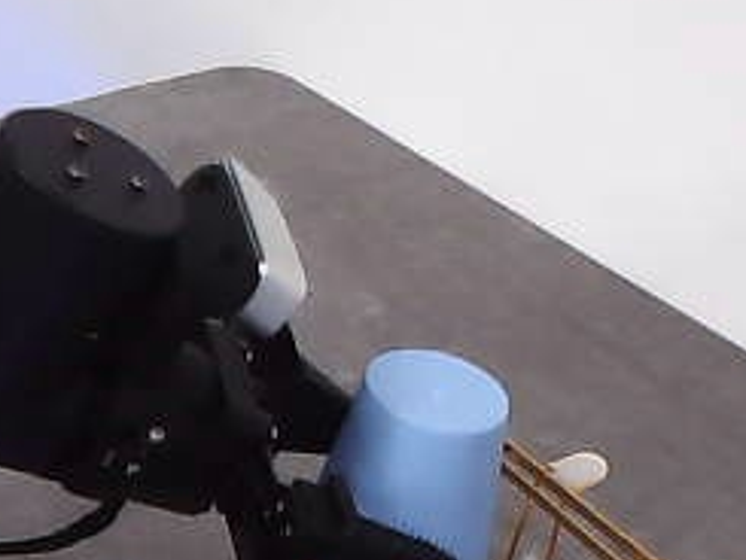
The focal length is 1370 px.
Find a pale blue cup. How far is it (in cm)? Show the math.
Pixel: (418, 448)
Opposite edges: (353, 501), (491, 525)
Span in the image = √((491 - 353)² + (525 - 501)²) = 140 px
True span ≈ 4.8 cm
Depth = focal length · true span / span in the image = 1370 · 4.8 / 140 = 47.0 cm
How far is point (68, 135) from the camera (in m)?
0.399
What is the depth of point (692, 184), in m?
0.942
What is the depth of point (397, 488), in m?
0.436
